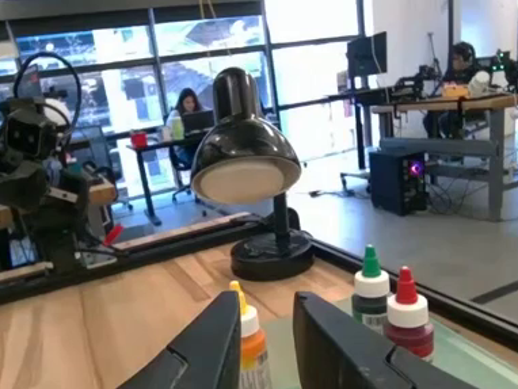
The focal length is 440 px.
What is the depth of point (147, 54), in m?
4.00
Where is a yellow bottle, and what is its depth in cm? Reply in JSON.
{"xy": [254, 384], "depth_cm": 34.0}
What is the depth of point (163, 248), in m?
0.80
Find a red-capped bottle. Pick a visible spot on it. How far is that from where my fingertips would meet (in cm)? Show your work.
Where the fingertips would meet: at (274, 316), depth ≈ 10.9 cm
Red-capped bottle: at (407, 325), depth ≈ 30.6 cm
Ahead = object depth - fingertip depth = 30.6 - 10.9 = 19.7 cm
Right of the fingertips ≈ 11.2 cm
Down from the fingertips ≈ 4.1 cm
Straight-line distance = sqrt(ahead^2 + right^2 + down^2) = sqrt(19.7^2 + 11.2^2 + 4.1^2) = 23.0 cm
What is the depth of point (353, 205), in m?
3.85
